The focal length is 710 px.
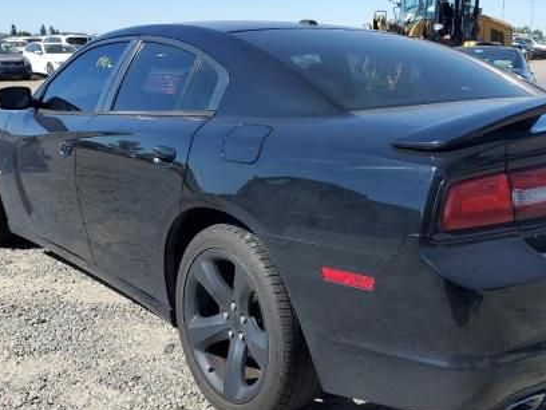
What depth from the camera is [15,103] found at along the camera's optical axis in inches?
175

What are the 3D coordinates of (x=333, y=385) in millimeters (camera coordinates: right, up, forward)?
(205, -601, 2374)

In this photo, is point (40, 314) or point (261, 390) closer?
point (261, 390)

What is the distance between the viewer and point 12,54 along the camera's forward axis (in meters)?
29.9

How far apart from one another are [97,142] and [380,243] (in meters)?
1.87

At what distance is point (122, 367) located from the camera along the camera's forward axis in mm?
3298

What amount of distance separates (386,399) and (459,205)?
68cm

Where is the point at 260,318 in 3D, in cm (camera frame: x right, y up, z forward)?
(-5, -42, 269)

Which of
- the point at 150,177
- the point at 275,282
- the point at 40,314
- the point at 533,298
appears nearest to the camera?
the point at 533,298

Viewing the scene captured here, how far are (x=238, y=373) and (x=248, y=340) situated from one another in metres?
0.15

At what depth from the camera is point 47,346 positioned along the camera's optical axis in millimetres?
3569

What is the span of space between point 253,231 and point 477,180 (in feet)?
2.81

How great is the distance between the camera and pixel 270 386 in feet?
8.33

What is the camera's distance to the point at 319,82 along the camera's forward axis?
2.75 meters

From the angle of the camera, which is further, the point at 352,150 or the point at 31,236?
the point at 31,236

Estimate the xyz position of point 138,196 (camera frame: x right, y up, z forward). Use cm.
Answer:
(-59, 4, 317)

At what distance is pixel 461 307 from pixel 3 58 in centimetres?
2999

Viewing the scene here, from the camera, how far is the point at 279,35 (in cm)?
322

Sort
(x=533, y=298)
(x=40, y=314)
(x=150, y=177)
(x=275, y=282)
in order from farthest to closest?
(x=40, y=314), (x=150, y=177), (x=275, y=282), (x=533, y=298)

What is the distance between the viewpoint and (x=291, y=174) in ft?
7.88

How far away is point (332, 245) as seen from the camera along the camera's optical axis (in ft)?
7.36

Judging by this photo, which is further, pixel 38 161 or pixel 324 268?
pixel 38 161

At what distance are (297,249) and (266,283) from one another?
0.21m
